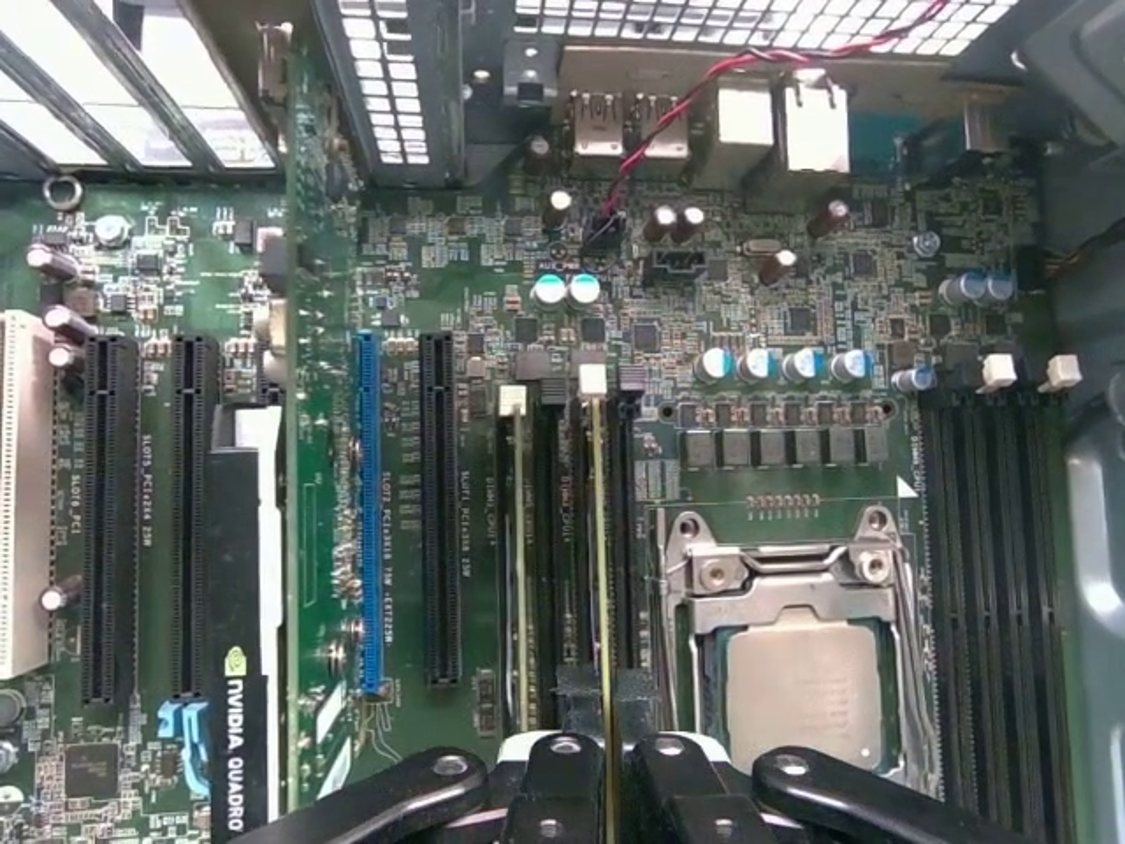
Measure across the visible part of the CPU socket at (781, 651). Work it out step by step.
Actual size ≈ 7.5 cm
Endpoints: (660, 655), (920, 648)
Size in the image = sqrt((920 - 660)^2 + (655 - 648)^2) = 260 px
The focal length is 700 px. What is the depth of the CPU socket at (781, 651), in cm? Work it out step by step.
Depth = focal length * actual size / size in the image = 700 * 7.5 / 260 = 20.2 cm
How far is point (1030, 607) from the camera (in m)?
0.202
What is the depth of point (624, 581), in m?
0.182
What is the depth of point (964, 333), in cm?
20.7
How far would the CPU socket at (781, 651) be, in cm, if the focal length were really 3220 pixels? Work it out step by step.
Depth = focal length * actual size / size in the image = 3220 * 7.5 / 260 = 92.9 cm
